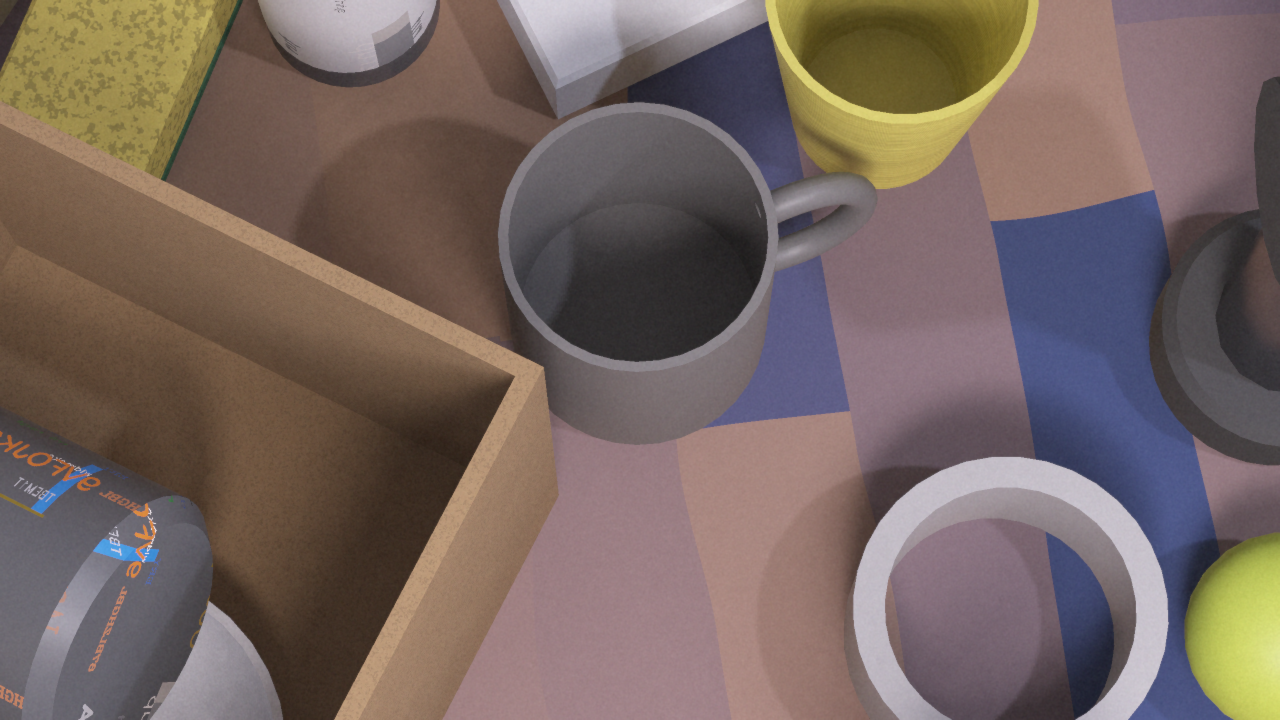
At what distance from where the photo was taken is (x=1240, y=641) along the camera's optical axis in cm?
98.5

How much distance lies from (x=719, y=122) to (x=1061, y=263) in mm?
121

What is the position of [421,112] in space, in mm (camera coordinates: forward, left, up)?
(1080, 72, 81)

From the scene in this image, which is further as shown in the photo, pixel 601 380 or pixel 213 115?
pixel 213 115

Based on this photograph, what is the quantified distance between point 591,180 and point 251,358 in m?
0.124

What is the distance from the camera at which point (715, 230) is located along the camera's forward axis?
1066 mm

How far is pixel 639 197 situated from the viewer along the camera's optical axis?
3.486 ft

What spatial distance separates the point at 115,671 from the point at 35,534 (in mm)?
51

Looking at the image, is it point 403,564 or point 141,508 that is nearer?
point 141,508

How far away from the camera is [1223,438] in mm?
1033

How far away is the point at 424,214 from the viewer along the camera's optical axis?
107.2cm

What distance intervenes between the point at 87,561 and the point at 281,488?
145 mm

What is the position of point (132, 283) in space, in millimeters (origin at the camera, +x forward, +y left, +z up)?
(1031, 159, 24)

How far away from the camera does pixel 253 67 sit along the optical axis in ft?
3.557

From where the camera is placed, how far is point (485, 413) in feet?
3.121

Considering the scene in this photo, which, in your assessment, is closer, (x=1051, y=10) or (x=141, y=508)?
(x=141, y=508)

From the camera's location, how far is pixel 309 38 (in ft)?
3.414
